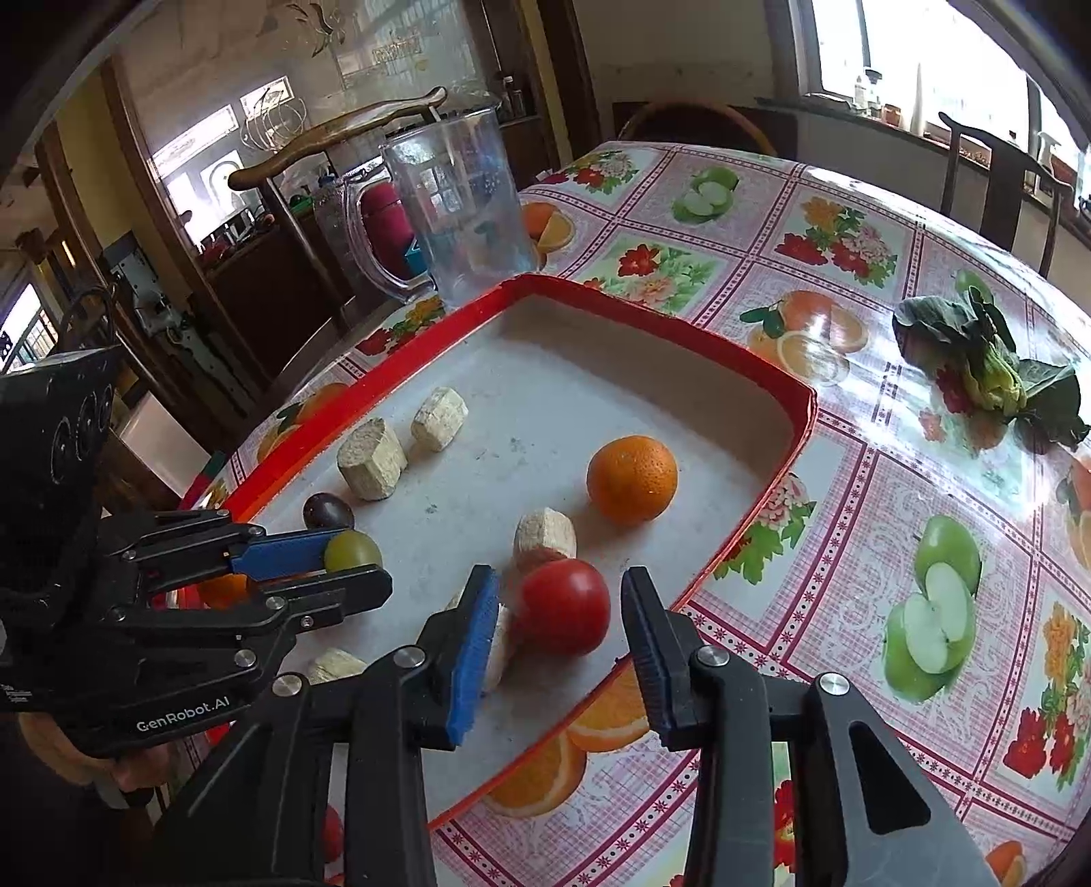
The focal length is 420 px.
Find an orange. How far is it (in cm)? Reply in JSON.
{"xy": [633, 478], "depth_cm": 15.0}
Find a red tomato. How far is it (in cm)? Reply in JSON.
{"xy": [564, 604], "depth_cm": 12.2}
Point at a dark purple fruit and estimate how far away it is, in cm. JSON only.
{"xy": [325, 509], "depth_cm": 17.8}
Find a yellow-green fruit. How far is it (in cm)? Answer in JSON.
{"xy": [352, 550], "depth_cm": 15.0}
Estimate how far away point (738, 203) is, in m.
0.277
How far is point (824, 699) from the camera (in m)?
0.059
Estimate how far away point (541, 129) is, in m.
1.138
